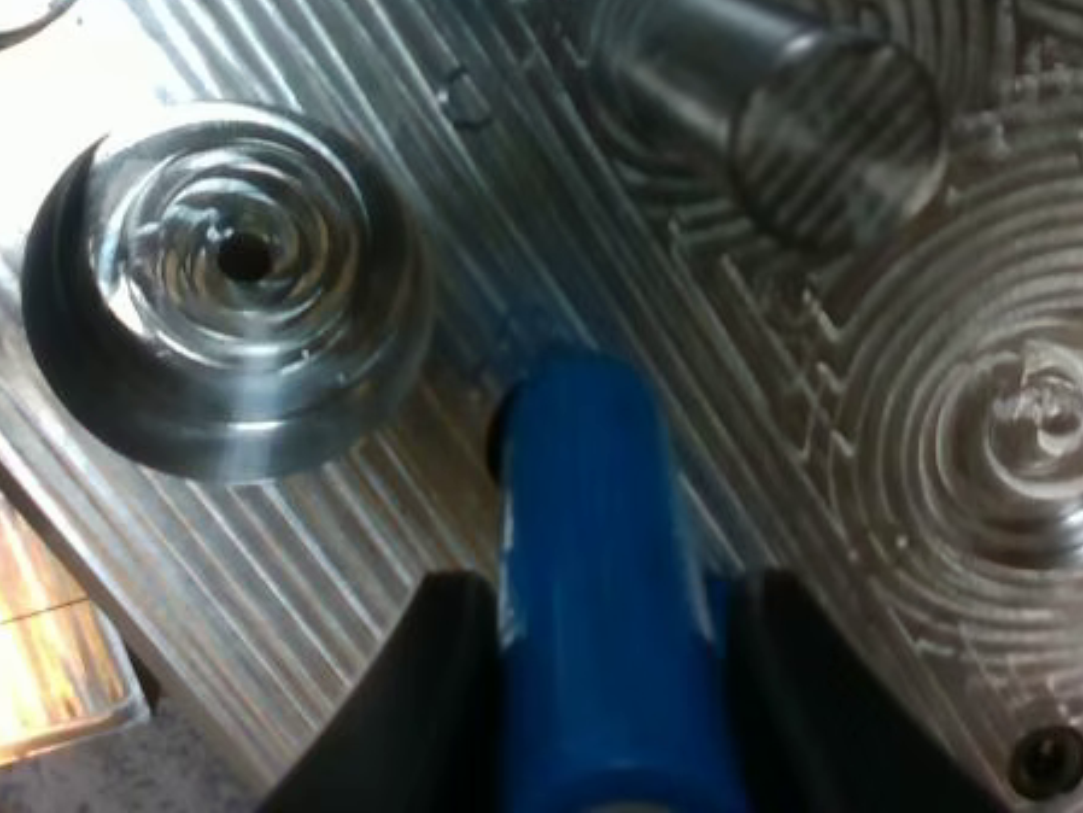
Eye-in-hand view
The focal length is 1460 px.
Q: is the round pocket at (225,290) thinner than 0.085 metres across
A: yep
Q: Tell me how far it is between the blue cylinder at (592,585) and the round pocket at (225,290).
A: about 0.065 metres
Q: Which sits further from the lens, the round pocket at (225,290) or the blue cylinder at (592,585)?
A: the round pocket
